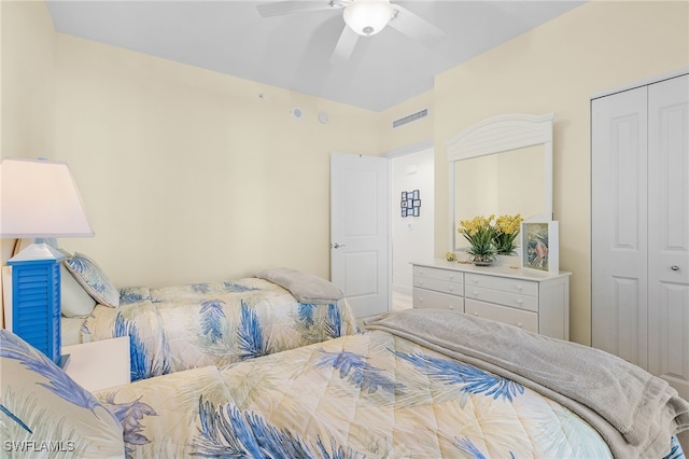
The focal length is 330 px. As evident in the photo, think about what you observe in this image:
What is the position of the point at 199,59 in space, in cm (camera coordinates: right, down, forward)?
(-139, -162, 318)

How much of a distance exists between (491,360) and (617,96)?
2.17 meters

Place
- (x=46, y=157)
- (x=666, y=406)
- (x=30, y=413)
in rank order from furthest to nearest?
1. (x=46, y=157)
2. (x=666, y=406)
3. (x=30, y=413)

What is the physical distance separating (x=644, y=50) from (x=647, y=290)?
1.56 metres

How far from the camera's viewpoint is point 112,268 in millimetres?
2965

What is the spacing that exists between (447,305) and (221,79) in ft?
10.4

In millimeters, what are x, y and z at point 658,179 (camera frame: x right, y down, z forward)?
(1985, -317, 2102)

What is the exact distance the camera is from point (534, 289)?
2295 mm

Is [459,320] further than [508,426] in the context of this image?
Yes

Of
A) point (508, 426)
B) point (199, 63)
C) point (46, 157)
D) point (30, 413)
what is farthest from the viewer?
point (199, 63)

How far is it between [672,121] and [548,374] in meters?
1.98

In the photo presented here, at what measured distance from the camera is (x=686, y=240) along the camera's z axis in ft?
6.54

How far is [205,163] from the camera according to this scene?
3.37 metres

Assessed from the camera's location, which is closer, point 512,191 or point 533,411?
point 533,411

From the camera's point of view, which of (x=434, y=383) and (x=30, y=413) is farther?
(x=434, y=383)

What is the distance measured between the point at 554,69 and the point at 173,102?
337 cm

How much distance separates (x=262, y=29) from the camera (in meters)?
2.69

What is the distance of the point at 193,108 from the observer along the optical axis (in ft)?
10.9

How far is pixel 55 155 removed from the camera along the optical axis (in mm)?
2713

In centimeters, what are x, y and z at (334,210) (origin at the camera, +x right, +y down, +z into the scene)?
(-13, -23, 411)

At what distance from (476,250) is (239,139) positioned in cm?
264

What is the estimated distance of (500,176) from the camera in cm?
295

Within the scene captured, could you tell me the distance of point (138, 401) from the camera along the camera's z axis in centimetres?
96
